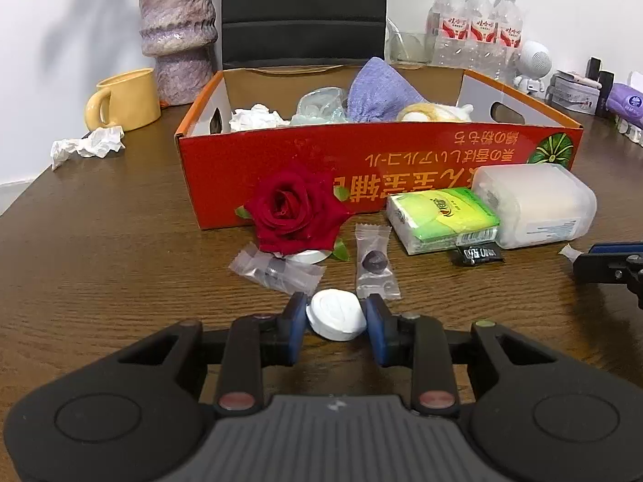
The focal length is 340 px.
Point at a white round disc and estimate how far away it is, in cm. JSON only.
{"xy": [336, 311], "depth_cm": 15.9}
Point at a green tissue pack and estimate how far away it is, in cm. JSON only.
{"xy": [441, 215], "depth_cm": 21.4}
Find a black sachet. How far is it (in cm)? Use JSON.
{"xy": [477, 253], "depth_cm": 20.3}
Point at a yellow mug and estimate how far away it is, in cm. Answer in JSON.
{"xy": [125, 103], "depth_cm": 39.6}
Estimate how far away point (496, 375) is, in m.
0.067
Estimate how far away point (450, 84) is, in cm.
43.4
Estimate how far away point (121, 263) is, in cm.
19.9
